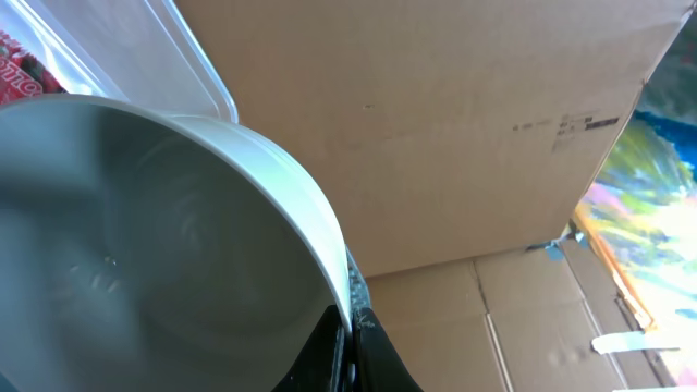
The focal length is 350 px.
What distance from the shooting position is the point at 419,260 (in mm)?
1217

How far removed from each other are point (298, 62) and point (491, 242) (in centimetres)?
87.5

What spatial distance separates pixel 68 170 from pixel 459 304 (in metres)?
1.22

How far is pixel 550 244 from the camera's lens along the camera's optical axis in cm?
122.7

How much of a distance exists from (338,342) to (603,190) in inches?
62.04

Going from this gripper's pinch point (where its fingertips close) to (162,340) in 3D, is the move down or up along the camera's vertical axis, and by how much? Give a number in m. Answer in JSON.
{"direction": "down", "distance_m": 0.022}

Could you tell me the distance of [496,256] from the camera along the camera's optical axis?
1243mm

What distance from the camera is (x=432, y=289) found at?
1229mm

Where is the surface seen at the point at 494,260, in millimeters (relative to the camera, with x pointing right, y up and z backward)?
(508, -223, -1236)

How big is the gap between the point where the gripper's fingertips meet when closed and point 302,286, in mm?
47

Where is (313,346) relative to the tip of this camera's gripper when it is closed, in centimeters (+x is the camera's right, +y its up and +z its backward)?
(-0.6, 0.4, 2.6)

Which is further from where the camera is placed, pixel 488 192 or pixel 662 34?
pixel 488 192

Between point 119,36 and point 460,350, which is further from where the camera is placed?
point 460,350

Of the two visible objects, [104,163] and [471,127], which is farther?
[471,127]

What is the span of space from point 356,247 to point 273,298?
3.152ft

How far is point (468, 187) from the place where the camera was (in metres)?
0.90

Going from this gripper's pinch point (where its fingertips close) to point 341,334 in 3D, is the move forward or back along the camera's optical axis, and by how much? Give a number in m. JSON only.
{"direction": "back", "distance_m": 0.017}

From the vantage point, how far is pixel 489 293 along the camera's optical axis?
117.9 centimetres

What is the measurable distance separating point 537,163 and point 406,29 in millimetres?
507

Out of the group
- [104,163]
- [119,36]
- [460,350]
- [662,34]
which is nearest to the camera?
[104,163]

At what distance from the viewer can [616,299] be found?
3.584ft

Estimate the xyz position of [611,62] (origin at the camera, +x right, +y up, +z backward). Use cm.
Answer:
(47.5, 24.4, -63.5)

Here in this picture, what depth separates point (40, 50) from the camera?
0.856ft

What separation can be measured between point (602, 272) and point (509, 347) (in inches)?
16.08

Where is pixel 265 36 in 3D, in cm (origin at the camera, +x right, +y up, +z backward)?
(-13.0, 24.7, -54.0)

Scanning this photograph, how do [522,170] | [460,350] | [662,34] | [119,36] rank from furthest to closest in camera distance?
[460,350], [522,170], [662,34], [119,36]

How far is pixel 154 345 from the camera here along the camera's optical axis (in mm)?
134
